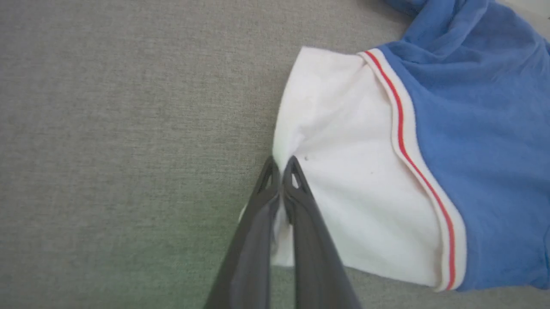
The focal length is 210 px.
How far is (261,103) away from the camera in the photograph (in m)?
0.133

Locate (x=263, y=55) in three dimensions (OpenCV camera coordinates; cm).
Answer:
(-0.8, -6.4, 14.6)

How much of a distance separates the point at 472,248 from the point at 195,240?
0.526ft

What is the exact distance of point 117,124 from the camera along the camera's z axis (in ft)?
0.370

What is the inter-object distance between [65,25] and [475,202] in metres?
0.297

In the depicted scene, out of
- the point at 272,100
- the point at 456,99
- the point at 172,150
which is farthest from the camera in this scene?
the point at 456,99

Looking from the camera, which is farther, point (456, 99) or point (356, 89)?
point (456, 99)

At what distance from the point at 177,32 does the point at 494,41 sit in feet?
0.898

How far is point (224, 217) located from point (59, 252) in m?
0.077

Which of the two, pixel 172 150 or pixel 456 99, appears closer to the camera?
pixel 172 150

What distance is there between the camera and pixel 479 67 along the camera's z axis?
0.156m

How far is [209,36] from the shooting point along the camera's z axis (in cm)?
14.3

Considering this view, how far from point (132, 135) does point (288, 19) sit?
0.139m

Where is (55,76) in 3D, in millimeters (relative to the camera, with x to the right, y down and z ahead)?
(-129, -41, 115)

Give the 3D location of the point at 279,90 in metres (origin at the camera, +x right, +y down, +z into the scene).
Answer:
(0.003, -0.037, 0.138)

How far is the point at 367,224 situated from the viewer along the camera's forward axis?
12.0 centimetres

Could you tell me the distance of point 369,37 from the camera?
0.176 metres

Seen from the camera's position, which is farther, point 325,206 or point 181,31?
point 181,31

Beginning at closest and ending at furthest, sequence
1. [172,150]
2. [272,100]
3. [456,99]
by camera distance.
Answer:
1. [172,150]
2. [272,100]
3. [456,99]

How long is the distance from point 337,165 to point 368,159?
0.023 m

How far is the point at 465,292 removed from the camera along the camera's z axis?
12.3cm

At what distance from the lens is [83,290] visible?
0.291ft

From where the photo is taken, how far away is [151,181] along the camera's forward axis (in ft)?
0.353
